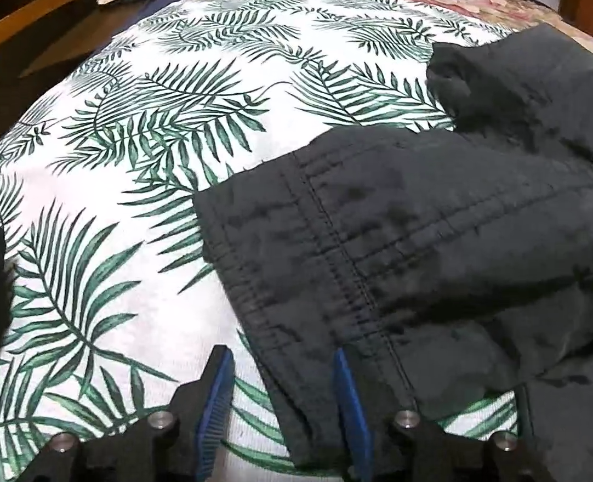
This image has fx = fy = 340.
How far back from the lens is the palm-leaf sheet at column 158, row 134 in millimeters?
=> 196
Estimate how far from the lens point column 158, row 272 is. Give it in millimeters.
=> 131
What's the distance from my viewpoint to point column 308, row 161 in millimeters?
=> 138
